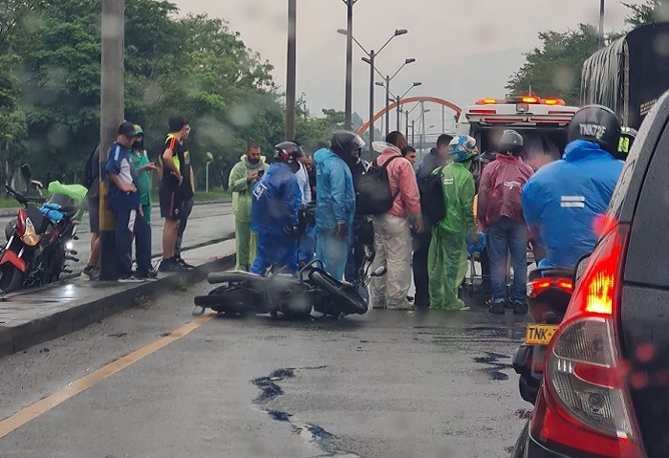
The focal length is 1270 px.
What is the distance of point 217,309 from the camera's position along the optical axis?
37.6ft

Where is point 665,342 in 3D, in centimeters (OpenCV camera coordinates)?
(70, 24, 271)

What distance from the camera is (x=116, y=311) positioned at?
11.7m

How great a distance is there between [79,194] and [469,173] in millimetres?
4021

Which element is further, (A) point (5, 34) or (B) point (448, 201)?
(A) point (5, 34)

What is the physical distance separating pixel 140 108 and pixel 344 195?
175ft

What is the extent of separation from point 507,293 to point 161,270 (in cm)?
409

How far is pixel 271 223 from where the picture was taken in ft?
39.6

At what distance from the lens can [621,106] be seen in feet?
53.1

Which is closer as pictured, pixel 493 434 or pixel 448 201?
pixel 493 434

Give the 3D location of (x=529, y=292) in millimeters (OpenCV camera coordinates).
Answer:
(728, 235, 4743)

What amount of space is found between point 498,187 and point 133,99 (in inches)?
2129

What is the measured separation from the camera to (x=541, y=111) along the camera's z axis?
603 inches

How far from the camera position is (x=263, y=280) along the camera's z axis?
1130 cm

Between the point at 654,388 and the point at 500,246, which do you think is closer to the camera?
the point at 654,388

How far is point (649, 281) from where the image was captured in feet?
9.00

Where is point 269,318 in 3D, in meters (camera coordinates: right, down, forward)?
(-0.58, 0.80, 11.38)

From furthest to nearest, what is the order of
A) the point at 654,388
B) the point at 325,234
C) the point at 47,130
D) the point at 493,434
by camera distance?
the point at 47,130, the point at 325,234, the point at 493,434, the point at 654,388

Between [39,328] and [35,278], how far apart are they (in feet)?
10.5

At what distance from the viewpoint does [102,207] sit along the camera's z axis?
42.7ft

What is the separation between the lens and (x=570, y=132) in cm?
632

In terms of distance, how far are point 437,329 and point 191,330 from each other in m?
2.11

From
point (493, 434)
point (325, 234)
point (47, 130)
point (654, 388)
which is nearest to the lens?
point (654, 388)
